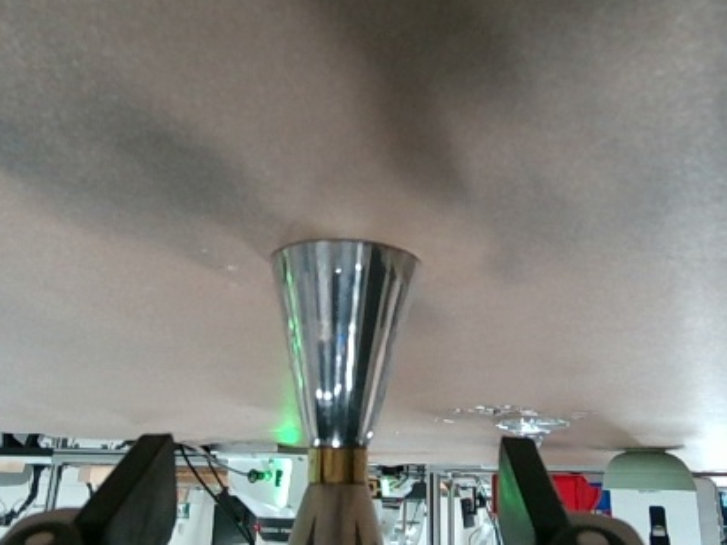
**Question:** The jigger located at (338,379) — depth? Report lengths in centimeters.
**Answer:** 17.2 cm.

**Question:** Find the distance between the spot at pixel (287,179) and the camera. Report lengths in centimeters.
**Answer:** 13.5 cm.

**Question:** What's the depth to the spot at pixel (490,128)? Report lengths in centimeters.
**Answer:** 11.3 cm.

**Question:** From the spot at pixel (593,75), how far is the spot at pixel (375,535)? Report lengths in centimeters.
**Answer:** 11.6 cm.

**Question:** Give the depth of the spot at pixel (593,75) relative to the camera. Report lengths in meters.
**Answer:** 0.097 m.

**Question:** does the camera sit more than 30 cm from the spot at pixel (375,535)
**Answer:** No.

